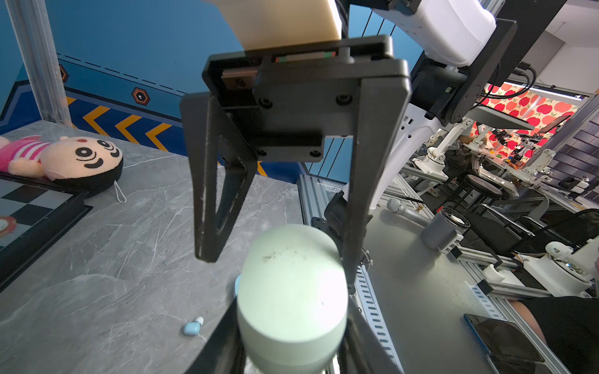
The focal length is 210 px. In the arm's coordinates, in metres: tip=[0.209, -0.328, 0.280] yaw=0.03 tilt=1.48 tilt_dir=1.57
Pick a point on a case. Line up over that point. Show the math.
Case: pixel (292, 291)
Going straight down, the gripper lands at: (290, 304)
Gap right in the picture ≈ -0.006 m
Gap up in the picture ≈ -0.009 m, ignoring height (the point only appears above the landing spot because of the viewpoint)
Picture right, in the arm's axes = (cos(yaw), sin(yaw)) = (cos(0.03), sin(0.03)) = (1.000, 0.030)
Picture up, in the arm's axes = (-sin(yaw), cos(yaw)) = (-0.030, 1.000)
Move = gap right * picture right + gap up * picture up = -0.006 * (1.000, 0.030) + (-0.009) * (-0.030, 1.000) = (-0.006, -0.009) m
New position = tip + move = (0.209, -0.328) + (-0.006, -0.009) = (0.203, -0.337) m
Distance to move = sqrt((-0.006)^2 + (-0.009)^2) = 0.011 m
Already lined up (within 0.02 m)? 0.011 < 0.02, so yes
